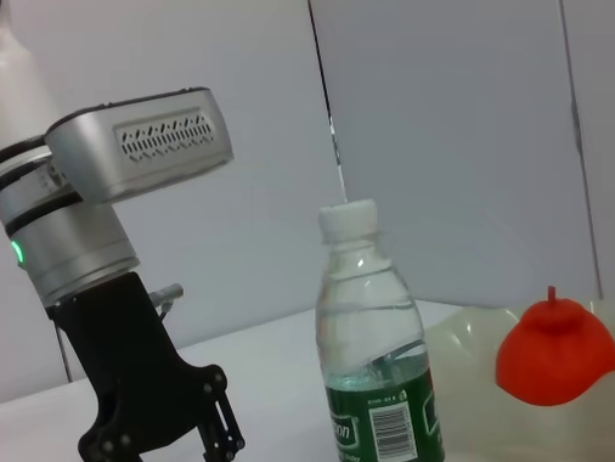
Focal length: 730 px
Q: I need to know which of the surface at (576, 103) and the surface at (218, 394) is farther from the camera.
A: the surface at (576, 103)
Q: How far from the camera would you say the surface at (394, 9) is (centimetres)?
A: about 84.5 cm
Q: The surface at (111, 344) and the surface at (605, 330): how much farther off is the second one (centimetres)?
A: about 12.9 cm
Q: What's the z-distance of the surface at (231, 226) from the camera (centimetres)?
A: about 94.3 cm
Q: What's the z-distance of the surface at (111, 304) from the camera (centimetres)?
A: about 37.5 cm
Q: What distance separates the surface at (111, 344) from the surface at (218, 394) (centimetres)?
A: about 6.7 cm
